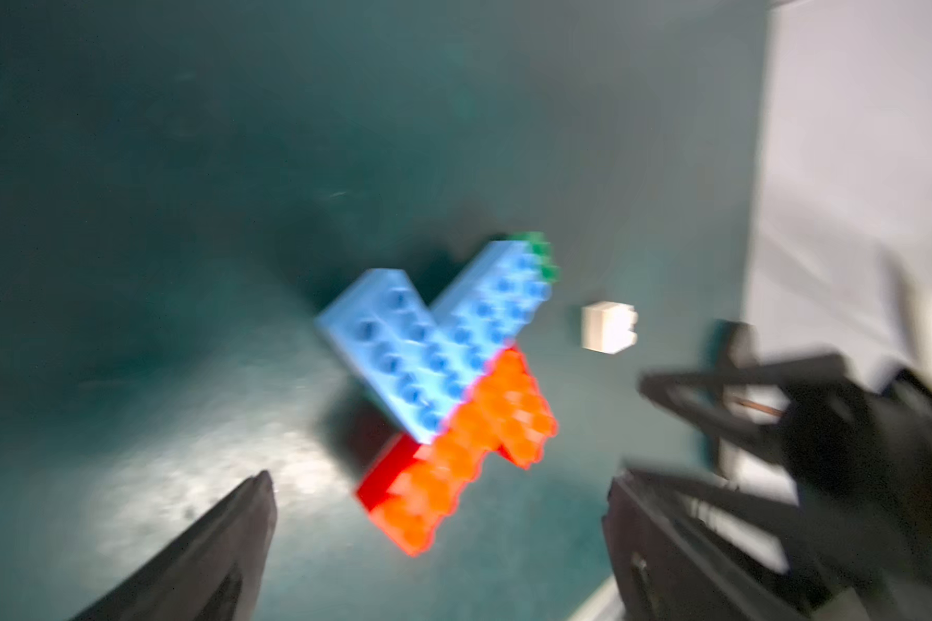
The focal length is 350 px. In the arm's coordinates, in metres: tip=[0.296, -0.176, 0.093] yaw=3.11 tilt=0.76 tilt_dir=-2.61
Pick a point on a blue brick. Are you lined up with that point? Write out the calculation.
Blue brick: pixel (379, 324)
Going straight down, the gripper lands at: (331, 410)
Error right in the picture ≈ 0.004 m
Error up in the picture ≈ 0.041 m
Picture right, in the arm's axes = (cos(yaw), sin(yaw)) = (cos(3.11), sin(3.11)) = (-1.000, 0.032)
Picture up, in the arm's axes = (-sin(yaw), cos(yaw)) = (-0.032, -1.000)
Move = error right * picture right + error up * picture up = 0.004 * (-1.000, 0.032) + 0.041 * (-0.032, -1.000) = (-0.005, -0.041) m
Target = tip + move = (0.296, -0.176) + (-0.005, -0.041) = (0.291, -0.217) m
Length of the move = sqrt((-0.005)^2 + (-0.041)^2) = 0.041 m
Lined up (within 0.02 m)? 0.041 >= 0.02, so no
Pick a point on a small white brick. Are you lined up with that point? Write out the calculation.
Small white brick: pixel (608, 318)
Going straight down, the gripper lands at: (331, 410)
Error right in the picture ≈ 0.208 m
Error up in the picture ≈ 0.025 m
Picture right, in the arm's axes = (cos(yaw), sin(yaw)) = (cos(3.11), sin(3.11)) = (-1.000, 0.032)
Picture up, in the arm's axes = (-sin(yaw), cos(yaw)) = (-0.032, -1.000)
Move = error right * picture right + error up * picture up = 0.208 * (-1.000, 0.032) + 0.025 * (-0.032, -1.000) = (-0.209, -0.018) m
Target = tip + move = (0.296, -0.176) + (-0.209, -0.018) = (0.087, -0.194) m
Length of the move = sqrt((-0.209)^2 + (-0.018)^2) = 0.210 m
Lined up (within 0.02 m)? 0.210 >= 0.02, so no
